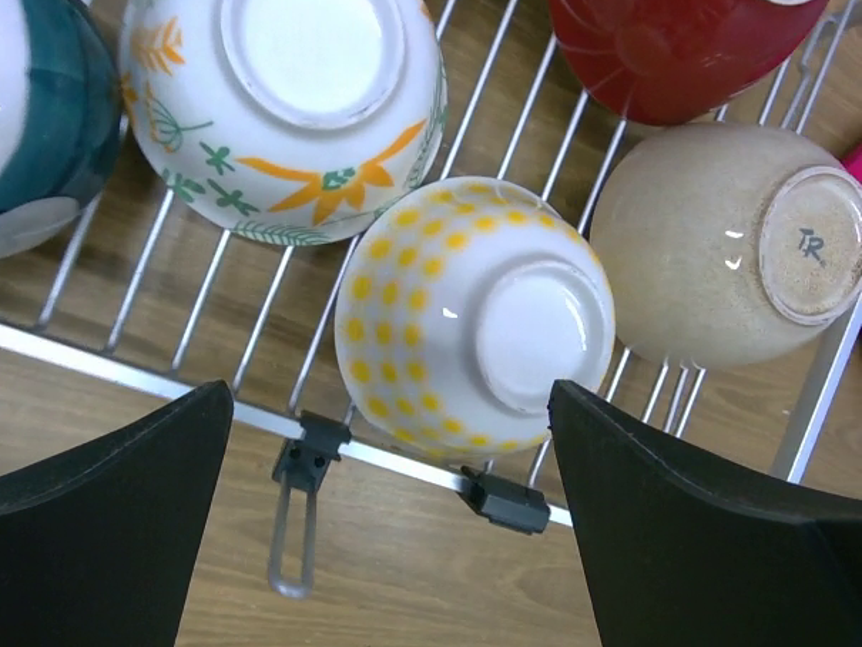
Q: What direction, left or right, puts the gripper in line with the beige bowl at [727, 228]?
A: Right.
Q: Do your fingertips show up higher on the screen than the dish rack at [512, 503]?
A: Yes.
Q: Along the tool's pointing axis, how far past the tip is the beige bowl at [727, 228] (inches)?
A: 3.0 inches.
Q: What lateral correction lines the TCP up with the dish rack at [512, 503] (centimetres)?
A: Right by 4.5 centimetres.
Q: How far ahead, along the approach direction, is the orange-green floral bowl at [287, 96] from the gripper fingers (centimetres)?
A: 7.3 centimetres.
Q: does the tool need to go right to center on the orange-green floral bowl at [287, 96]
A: No.
